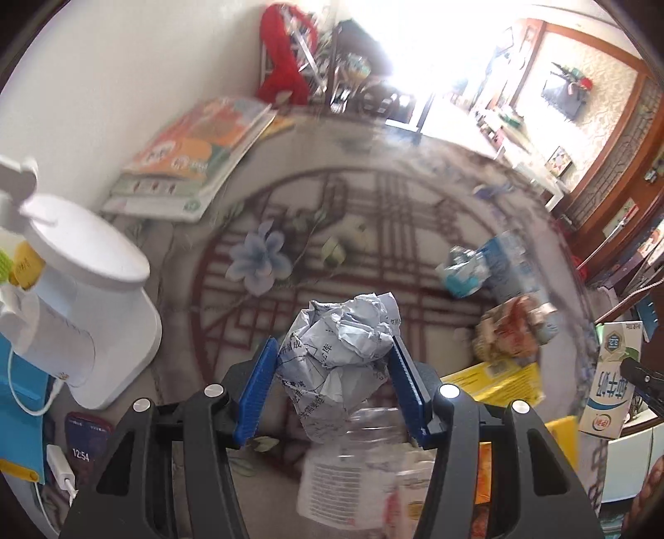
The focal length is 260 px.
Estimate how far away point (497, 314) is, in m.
0.223
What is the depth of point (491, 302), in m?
0.274
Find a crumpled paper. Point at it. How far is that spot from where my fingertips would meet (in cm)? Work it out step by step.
Where the fingertips would meet: at (331, 345), depth ≈ 13.1 cm
Crumpled paper: at (346, 331), depth ≈ 10.8 cm
Ahead = object depth - fingertip depth = 10.8 - 13.1 = -2.3 cm
Right of the fingertips ≈ 0.7 cm
Down from the fingertips ≈ -1.2 cm
Total distance = √(ahead² + right² + down²) = √((-2.3)² + 0.7² + (-1.2)²) = 2.7 cm
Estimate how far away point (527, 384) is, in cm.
17.0
